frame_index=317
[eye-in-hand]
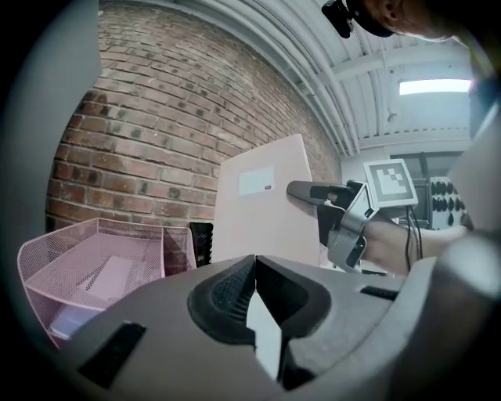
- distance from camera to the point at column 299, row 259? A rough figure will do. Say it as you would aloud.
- one hundred sixty-nine millimetres
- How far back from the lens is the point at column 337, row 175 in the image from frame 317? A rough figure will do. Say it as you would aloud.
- one thousand nine hundred eighty-two millimetres
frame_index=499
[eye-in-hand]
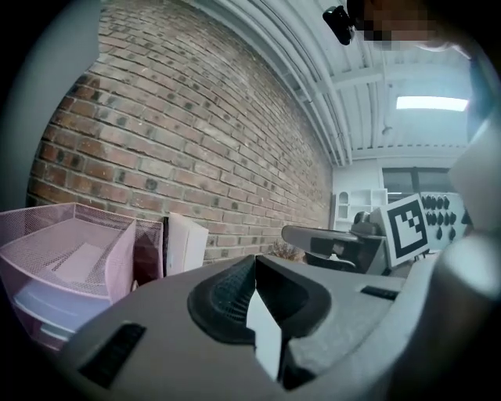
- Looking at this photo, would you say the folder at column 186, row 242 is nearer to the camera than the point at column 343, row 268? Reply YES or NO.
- NO
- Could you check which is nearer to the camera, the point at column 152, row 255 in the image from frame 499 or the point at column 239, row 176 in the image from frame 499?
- the point at column 152, row 255 in the image from frame 499
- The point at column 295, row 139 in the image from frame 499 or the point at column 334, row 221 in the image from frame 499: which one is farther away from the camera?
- the point at column 334, row 221 in the image from frame 499
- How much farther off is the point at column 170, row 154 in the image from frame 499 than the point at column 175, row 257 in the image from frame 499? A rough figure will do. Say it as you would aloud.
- one hundred forty-five millimetres
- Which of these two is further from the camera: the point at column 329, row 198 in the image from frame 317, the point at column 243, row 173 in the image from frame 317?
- the point at column 243, row 173 in the image from frame 317
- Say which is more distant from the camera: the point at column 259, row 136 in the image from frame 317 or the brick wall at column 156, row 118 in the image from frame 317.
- the point at column 259, row 136 in the image from frame 317
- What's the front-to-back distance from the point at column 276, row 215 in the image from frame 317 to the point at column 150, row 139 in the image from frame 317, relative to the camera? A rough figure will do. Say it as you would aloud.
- ninety-four millimetres
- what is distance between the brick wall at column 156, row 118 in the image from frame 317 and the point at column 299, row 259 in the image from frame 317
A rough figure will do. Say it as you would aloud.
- five hundred eighty-nine millimetres
